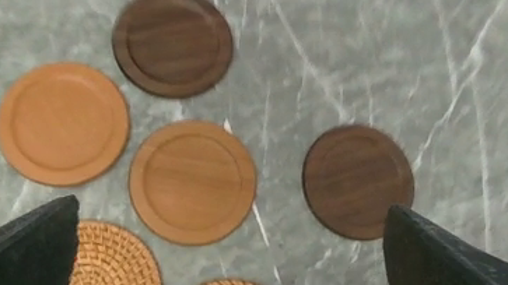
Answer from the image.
left or right: which way does the orange coaster at <62, 125> go to reach the dark wood coaster at <174, 46>? -> right
To land on the orange coaster at <62, 125>, should the dark wood coaster at <174, 46> move up or down on screen? -> down
